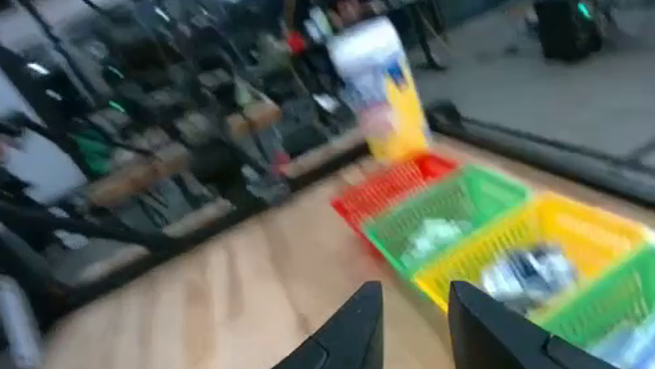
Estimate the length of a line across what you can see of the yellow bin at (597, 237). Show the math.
True span ≈ 16.5 cm
Opposite edges: (426, 266), (633, 222)
Span in the image = sqrt((633 - 426)^2 + (266 - 222)^2) = 212 px
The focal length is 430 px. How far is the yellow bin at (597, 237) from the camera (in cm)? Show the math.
Distance = focal length * true span / span in the image = 430 * 16.5 / 212 = 33.5 cm
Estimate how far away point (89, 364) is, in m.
0.57
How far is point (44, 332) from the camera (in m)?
0.71
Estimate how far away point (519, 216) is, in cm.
39.4
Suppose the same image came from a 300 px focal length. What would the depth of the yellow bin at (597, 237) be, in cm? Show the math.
Distance = focal length * true span / span in the image = 300 * 16.5 / 212 = 23.3 cm
